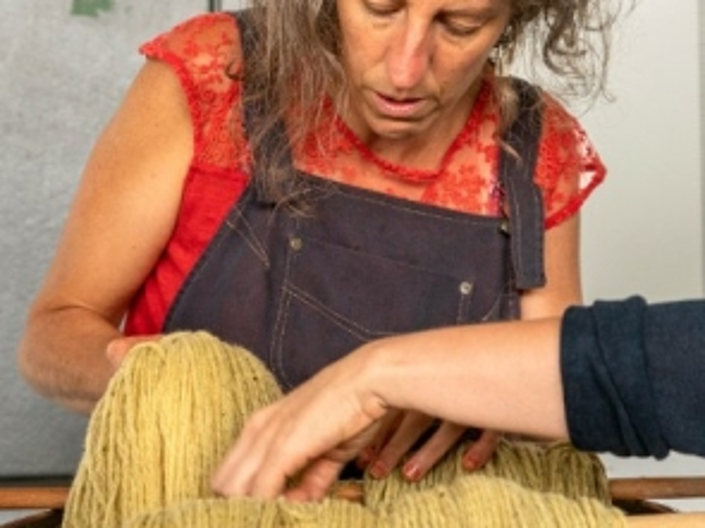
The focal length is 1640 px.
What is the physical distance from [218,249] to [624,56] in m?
1.00

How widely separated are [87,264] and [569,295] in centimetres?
46

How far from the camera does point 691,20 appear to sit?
232cm

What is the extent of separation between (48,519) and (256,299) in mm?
349

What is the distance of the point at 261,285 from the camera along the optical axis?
4.95 feet

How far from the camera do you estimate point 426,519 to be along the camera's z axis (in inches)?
37.6

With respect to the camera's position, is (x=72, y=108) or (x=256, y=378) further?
(x=72, y=108)

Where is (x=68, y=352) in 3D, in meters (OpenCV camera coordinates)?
(-0.24, 0.07, 1.41)

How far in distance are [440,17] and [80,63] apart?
927mm

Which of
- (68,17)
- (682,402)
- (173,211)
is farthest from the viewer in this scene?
(68,17)

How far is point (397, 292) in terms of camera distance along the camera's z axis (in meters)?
1.54

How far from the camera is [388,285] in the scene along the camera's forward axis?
1.54m

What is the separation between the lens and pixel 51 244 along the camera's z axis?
7.35 feet

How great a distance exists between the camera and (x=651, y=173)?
2.33 meters

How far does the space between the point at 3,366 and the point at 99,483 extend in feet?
3.88

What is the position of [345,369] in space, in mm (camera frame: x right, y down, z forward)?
(-4, 63, 992)

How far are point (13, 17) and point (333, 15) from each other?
2.77ft

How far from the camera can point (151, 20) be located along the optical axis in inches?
87.3

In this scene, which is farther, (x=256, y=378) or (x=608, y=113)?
(x=608, y=113)

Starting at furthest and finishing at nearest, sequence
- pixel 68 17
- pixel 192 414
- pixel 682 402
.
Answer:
pixel 68 17, pixel 192 414, pixel 682 402

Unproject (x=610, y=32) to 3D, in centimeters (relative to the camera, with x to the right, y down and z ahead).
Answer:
(36, -33, 228)

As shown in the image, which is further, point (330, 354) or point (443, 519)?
point (330, 354)

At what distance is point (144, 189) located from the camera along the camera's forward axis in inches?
58.5
